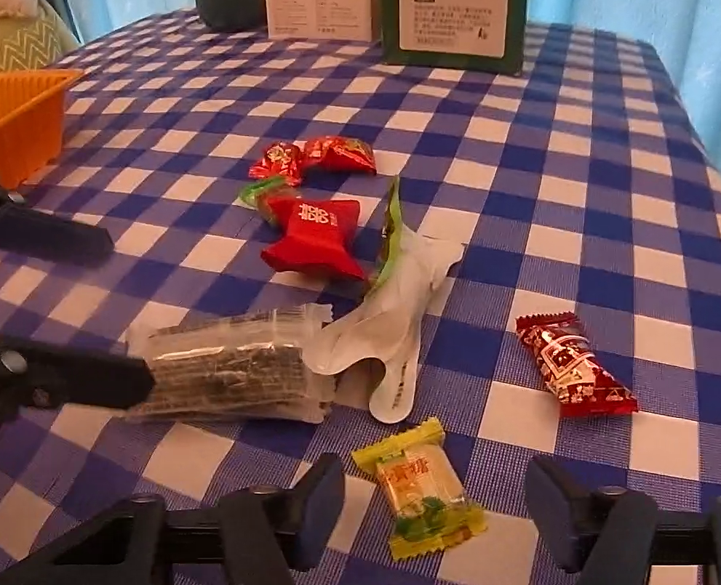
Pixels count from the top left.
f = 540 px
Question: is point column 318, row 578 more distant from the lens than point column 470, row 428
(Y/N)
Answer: N

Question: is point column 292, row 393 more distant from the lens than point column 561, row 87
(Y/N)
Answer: N

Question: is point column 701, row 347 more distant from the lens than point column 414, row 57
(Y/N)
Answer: N

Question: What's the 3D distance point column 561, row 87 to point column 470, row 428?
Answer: The distance separating point column 561, row 87 and point column 470, row 428 is roughly 347 millimetres.

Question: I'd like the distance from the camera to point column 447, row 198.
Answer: The z-distance from the camera to point column 447, row 198 is 297 millimetres.

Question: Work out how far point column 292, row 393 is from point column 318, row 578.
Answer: The distance from point column 292, row 393 to point column 318, row 578 is 65 millimetres.

